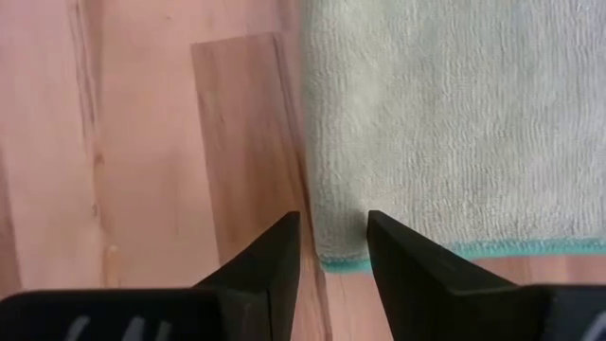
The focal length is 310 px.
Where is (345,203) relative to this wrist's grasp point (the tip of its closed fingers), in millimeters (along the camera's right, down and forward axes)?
(5, -5, 19)

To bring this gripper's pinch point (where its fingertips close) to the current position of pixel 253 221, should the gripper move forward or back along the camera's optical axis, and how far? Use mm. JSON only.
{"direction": "forward", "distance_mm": 21}

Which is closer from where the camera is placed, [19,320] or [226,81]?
[19,320]

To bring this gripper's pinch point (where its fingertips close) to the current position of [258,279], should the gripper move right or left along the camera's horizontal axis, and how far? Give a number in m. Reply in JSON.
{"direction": "left", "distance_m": 0.020}

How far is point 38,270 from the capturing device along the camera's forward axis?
0.132 metres

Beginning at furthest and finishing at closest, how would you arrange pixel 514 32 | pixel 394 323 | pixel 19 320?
1. pixel 514 32
2. pixel 394 323
3. pixel 19 320

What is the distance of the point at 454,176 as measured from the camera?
0.127m

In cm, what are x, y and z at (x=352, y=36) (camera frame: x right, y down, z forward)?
(1.9, -5.6, 12.7)

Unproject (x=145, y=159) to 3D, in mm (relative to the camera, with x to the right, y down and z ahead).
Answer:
(-69, -5, 130)

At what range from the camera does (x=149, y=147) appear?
0.130 metres

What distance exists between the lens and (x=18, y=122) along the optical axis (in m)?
0.131

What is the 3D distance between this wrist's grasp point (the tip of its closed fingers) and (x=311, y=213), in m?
0.022

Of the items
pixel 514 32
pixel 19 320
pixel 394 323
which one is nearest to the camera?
pixel 19 320

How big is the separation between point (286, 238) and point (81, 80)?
0.118m

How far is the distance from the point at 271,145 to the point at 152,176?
0.053 metres

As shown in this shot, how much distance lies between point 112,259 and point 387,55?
5.75 inches

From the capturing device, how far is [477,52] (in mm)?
128

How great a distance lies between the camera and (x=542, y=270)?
129 millimetres

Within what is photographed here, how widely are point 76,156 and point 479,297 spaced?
154 mm

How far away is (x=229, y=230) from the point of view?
0.130 m

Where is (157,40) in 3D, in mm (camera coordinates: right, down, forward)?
(-64, -56, 129)

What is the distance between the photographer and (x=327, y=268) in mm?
128

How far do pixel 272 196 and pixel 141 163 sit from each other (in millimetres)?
58

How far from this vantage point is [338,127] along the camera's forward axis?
0.127 meters

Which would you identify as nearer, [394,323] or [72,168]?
[394,323]

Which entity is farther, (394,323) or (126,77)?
(126,77)

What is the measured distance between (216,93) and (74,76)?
0.203ft
